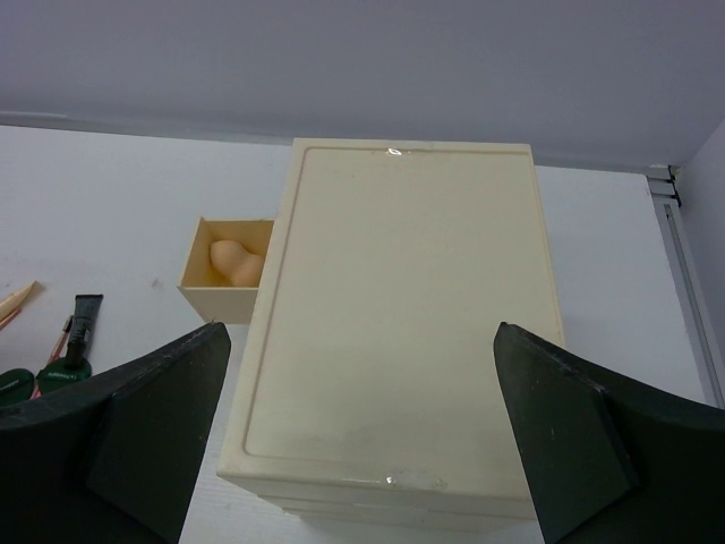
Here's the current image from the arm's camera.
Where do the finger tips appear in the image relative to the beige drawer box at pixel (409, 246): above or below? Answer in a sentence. The finger tips appear below the beige drawer box at pixel (409, 246) in the image.
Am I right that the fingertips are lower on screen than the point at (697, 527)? No.
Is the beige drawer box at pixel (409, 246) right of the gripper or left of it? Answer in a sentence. To center on the beige drawer box at pixel (409, 246), the arm must translate right.
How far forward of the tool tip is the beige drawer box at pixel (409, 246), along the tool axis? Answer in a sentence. The forward distance from the fingertips along the tool axis to the beige drawer box at pixel (409, 246) is 10.4cm.
